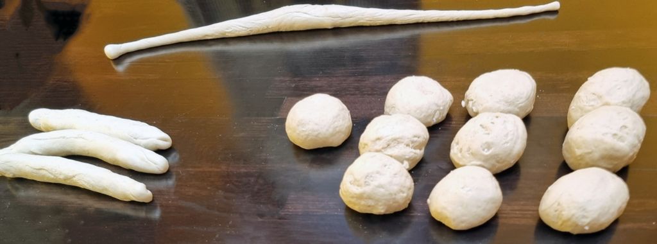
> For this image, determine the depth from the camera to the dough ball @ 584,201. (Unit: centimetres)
68.0
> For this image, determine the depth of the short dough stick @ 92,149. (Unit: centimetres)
83.4
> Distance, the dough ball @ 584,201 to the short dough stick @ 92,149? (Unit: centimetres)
48.2
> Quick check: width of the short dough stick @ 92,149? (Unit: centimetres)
2.4
